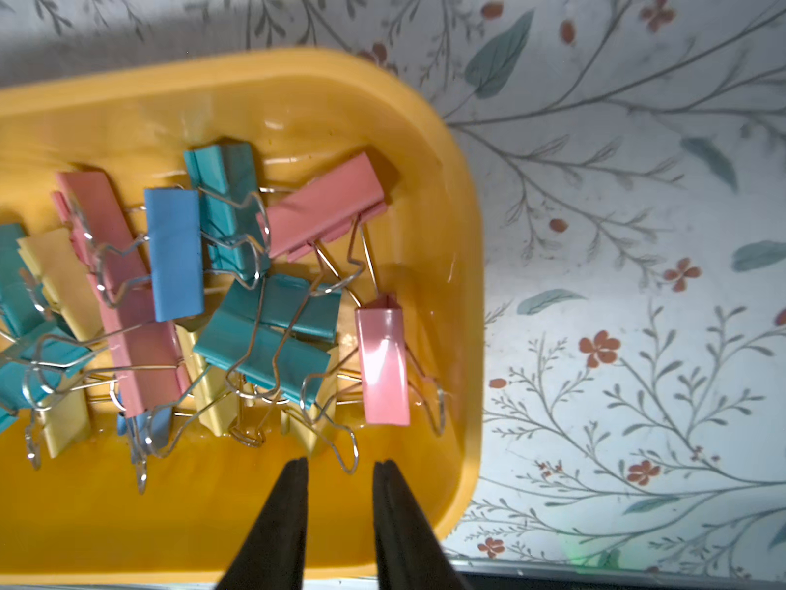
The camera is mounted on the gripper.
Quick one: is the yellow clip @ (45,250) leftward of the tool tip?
Yes.
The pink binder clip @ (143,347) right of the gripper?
No.
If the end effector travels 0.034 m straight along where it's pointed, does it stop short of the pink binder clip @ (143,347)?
Yes.
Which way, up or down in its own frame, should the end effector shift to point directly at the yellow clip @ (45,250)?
Up.
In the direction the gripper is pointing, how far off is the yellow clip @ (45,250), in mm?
75 mm.
